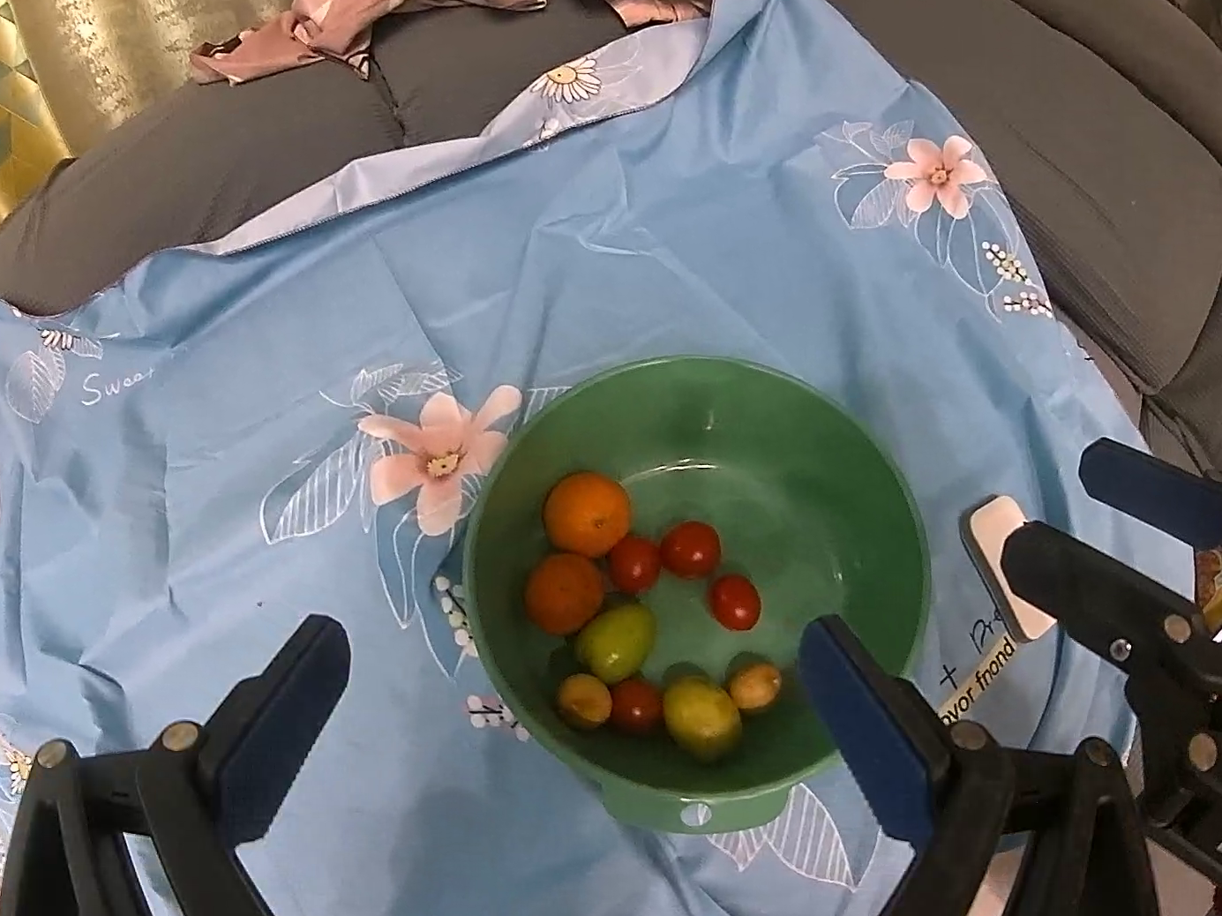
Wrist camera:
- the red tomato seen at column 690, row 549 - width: 3.1 cm
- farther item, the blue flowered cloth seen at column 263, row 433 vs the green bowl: The blue flowered cloth
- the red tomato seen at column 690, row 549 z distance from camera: 27.0 cm
